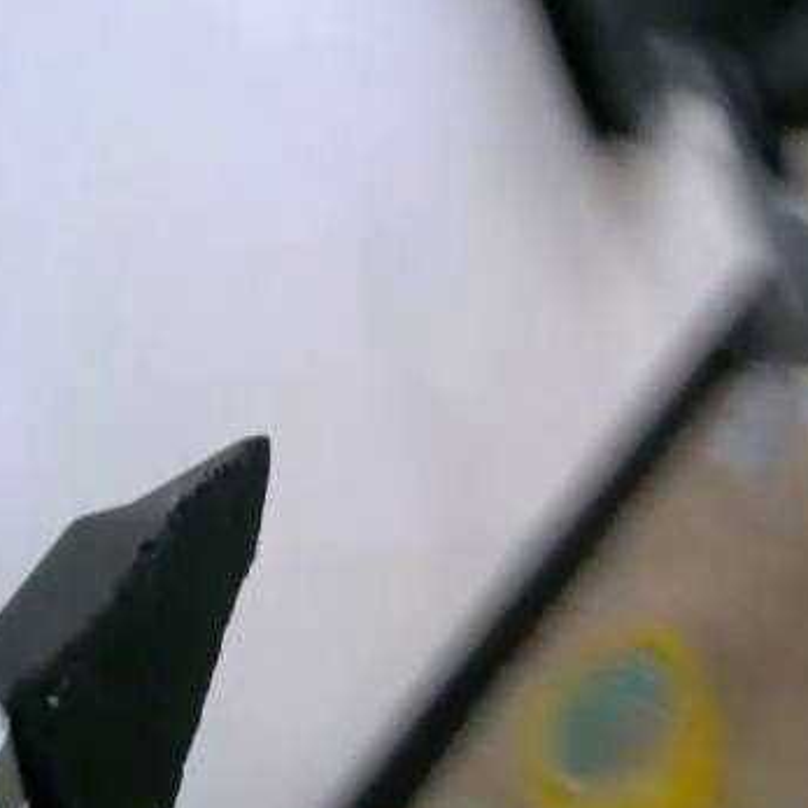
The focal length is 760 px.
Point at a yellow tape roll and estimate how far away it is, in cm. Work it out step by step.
Pixel: (622, 739)
Edge pixels: (535, 804), (716, 713)
Span in the image = √((716 - 535)² + (804 - 713)²) = 203 px
True span ≈ 11.7 cm
Depth = focal length × true span / span in the image = 760 × 11.7 / 203 = 43.8 cm
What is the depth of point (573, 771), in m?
0.443
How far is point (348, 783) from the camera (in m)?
0.526
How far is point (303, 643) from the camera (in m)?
0.499
